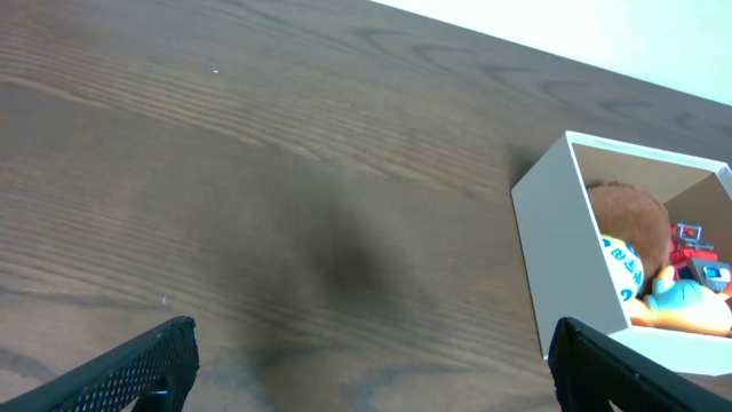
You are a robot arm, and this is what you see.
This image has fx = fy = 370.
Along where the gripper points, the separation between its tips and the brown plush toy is 22 centimeters.
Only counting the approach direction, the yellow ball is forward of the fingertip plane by 19 centimeters.
